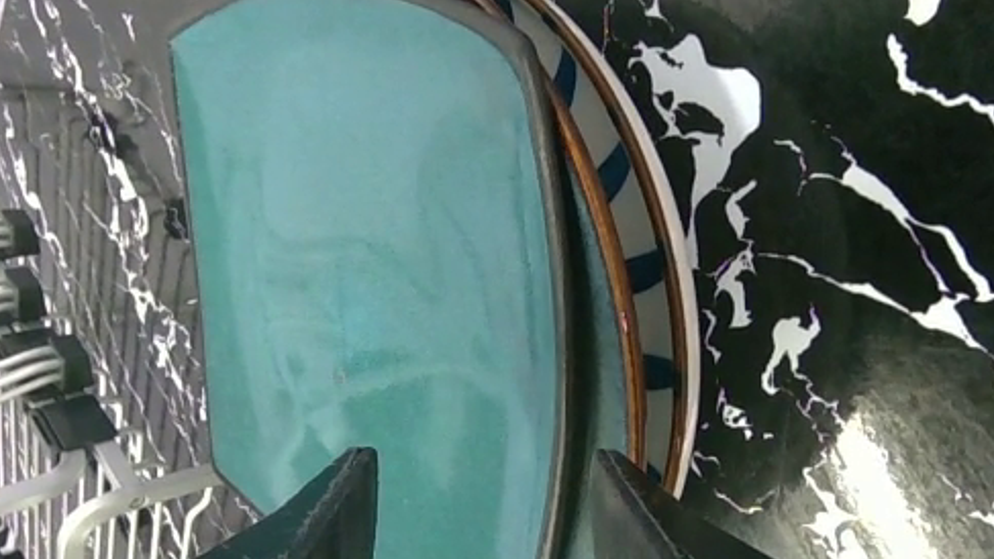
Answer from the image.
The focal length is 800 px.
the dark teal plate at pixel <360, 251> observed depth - 20.8 cm
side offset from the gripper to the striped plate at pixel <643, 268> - 3.3 cm right
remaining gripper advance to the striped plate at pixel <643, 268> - 3.7 cm
